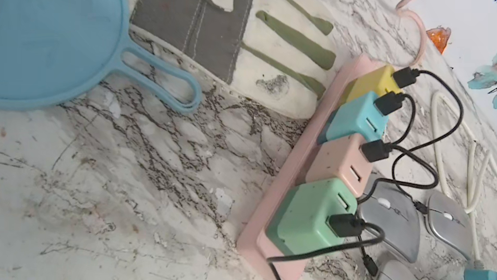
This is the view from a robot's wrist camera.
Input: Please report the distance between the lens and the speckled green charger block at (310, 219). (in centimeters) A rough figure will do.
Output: 20 cm
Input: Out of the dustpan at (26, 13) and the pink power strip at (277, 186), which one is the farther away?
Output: the pink power strip
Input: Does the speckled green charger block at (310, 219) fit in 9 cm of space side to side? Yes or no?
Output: yes
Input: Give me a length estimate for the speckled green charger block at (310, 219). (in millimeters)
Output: 58 mm
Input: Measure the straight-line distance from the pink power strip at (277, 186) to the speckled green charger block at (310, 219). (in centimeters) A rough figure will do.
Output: 6 cm
